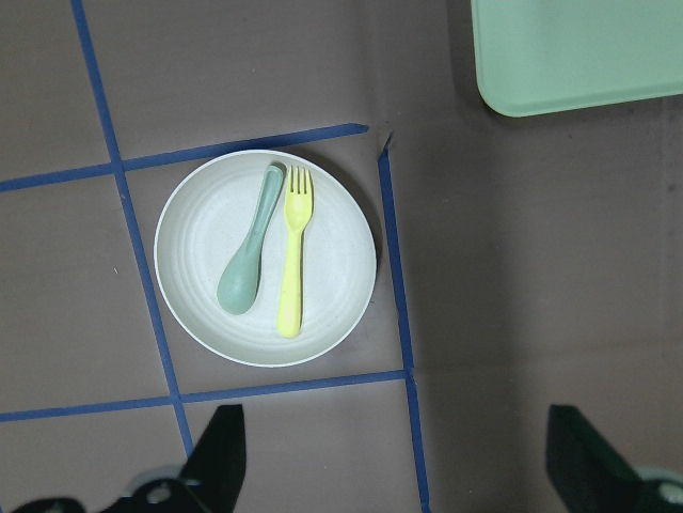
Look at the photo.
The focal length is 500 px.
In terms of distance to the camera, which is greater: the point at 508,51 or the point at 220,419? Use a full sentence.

Out of the point at 508,51 and the point at 220,419, the one further from the camera is the point at 508,51.

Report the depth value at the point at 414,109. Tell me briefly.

The depth of the point at 414,109 is 44.2 cm.

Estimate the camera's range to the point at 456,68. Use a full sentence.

Along the camera's viewing axis, the point at 456,68 is 43.0 cm out.

